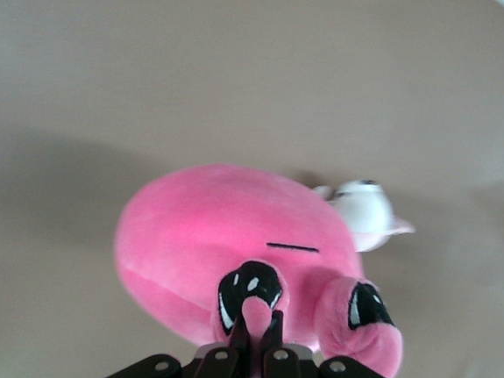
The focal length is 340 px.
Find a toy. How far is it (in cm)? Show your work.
Location: (218, 240)
Endpoints: (115, 237), (371, 282)
Span in the image = sqrt((371 - 115)^2 + (282 - 237)^2) = 260 px
True span: about 16.2 cm
Distance from the camera = focal length * true span / span in the image = 340 * 16.2 / 260 = 21.2 cm
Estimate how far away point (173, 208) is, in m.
0.213
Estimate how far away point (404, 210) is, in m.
0.707
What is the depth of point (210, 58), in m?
0.522
